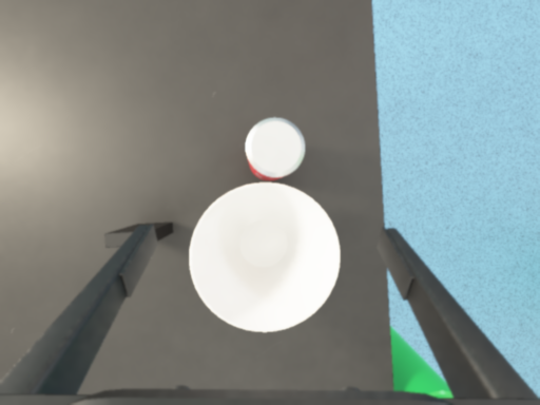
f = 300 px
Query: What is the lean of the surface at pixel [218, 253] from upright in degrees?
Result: About 32°
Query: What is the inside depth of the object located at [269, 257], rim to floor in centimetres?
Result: About 8 cm
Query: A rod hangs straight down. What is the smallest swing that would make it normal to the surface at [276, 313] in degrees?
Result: About 65°
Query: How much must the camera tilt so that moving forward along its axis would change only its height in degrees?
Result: About 4°
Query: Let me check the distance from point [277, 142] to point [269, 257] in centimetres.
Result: About 19 cm
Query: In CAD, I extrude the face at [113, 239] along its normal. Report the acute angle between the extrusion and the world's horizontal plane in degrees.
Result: About 89°
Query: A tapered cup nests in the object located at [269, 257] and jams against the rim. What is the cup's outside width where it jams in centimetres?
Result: About 16 cm
